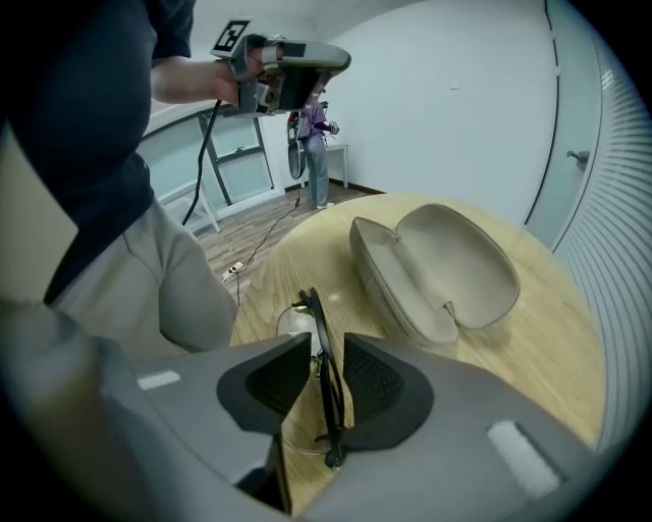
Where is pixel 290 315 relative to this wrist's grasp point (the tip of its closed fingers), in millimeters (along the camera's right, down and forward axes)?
(-32, 6, 49)

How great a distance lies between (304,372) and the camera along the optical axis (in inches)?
3.66

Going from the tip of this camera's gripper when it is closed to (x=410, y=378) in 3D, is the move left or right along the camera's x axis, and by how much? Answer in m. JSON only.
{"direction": "right", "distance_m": 0.040}

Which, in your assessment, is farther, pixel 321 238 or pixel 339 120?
pixel 339 120

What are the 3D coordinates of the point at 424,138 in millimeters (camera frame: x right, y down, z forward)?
(997, -1261, 1190)

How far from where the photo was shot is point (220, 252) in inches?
60.74

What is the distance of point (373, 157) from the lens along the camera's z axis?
6.110 feet

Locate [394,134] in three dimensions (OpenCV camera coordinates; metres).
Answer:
(0.784, -1.480, 1.429)

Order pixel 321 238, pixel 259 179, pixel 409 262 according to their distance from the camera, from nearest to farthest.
1. pixel 409 262
2. pixel 321 238
3. pixel 259 179

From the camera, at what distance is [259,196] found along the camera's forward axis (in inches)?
102.13

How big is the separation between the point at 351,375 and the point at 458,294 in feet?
0.433

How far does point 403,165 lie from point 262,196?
2367mm

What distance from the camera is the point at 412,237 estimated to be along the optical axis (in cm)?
19.1

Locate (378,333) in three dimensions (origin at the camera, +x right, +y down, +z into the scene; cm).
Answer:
(4.8, 7.0, 13.3)

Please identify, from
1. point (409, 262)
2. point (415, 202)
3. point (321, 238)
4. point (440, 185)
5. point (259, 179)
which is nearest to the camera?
point (409, 262)

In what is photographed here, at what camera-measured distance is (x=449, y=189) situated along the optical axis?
1.254 meters

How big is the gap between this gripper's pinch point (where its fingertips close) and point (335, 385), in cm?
5.3

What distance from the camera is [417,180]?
1525 millimetres

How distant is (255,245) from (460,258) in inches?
67.19

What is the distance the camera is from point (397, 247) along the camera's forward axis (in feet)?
0.621

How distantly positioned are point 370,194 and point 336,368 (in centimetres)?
251.7

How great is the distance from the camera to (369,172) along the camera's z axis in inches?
81.44

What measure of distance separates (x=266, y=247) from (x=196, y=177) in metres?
2.064

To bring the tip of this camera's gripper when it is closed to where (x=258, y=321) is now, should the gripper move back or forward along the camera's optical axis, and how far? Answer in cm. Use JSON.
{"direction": "forward", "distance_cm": 4.5}

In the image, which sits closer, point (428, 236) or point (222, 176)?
point (428, 236)

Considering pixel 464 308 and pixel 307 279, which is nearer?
pixel 464 308

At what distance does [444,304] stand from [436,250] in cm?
7.0
